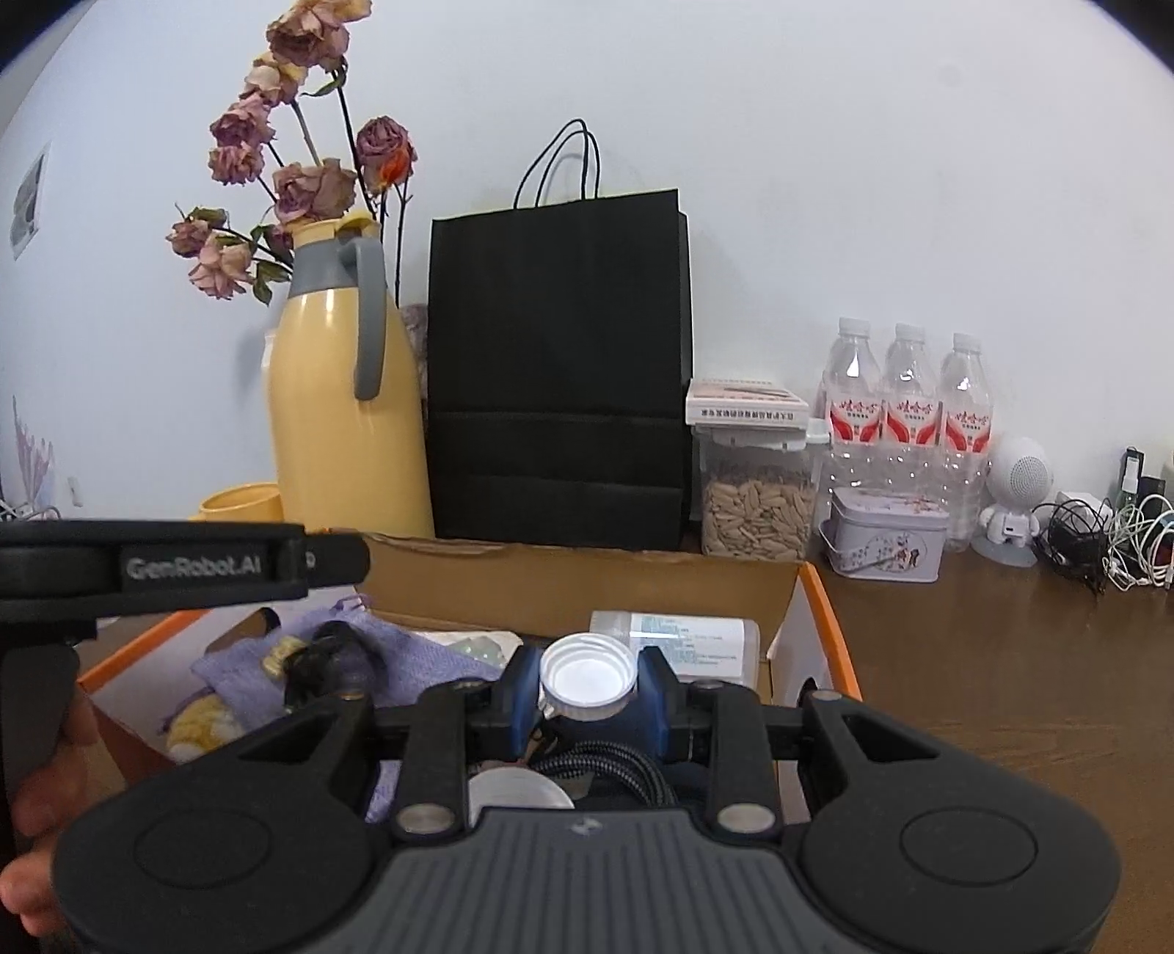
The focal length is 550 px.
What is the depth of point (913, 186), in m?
0.414
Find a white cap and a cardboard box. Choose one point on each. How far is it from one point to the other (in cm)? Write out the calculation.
White cap: pixel (587, 676), depth ≈ 12.8 cm
Cardboard box: pixel (573, 580), depth ≈ 33.4 cm
Gap in the image plane ≈ 1.0 cm
Depth gap = 33.4 − 12.8 = 20.6 cm
Straight-line distance = √(gap in the image plane² + depth gap²) = √(1.0² + 20.6²) = 20.6 cm
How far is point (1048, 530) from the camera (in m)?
0.444
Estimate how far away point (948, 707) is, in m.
0.263
